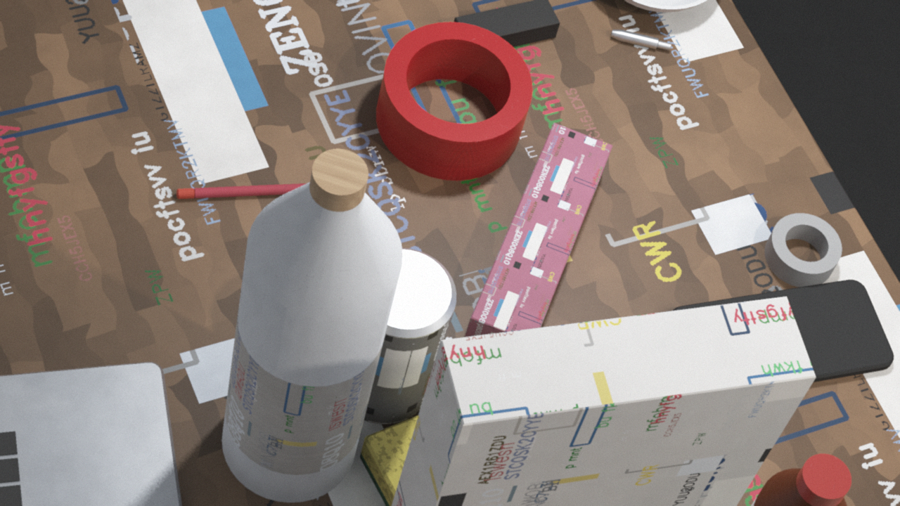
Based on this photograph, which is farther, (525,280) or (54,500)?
(525,280)

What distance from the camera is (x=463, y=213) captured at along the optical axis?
146.1 cm

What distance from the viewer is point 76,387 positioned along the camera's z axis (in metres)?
1.326

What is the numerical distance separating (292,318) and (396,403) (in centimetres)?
21.6

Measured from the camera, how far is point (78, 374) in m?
1.331

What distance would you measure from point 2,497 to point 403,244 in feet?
1.100

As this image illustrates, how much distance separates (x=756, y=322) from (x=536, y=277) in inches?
12.72

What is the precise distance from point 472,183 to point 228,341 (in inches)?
8.76

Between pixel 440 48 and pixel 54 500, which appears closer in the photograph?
pixel 54 500

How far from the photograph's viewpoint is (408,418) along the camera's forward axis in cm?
135.9

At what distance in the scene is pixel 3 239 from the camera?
1.391 m

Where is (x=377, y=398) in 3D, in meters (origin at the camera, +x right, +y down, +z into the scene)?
(-0.047, 0.094, 1.326)

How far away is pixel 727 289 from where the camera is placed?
146.0 cm

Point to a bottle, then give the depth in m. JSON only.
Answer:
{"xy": [309, 332], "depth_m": 1.138}

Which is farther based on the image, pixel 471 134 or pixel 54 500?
pixel 471 134

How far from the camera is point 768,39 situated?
2.479 m

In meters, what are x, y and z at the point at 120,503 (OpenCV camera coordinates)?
(-0.207, 0.158, 1.287)

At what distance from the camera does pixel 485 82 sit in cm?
151.1
